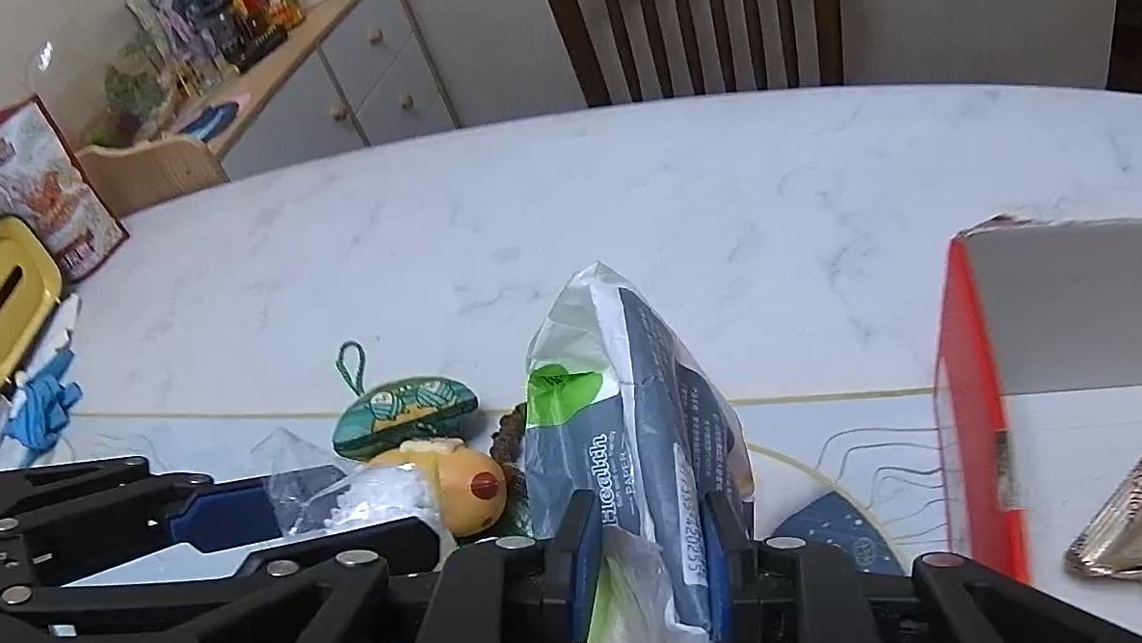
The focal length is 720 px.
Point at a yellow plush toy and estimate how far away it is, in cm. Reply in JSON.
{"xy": [464, 478], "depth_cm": 32.6}
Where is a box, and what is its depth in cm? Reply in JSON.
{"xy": [1070, 322], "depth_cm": 28.9}
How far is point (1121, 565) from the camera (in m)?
0.247
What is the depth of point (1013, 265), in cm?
27.0
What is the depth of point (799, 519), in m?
0.320
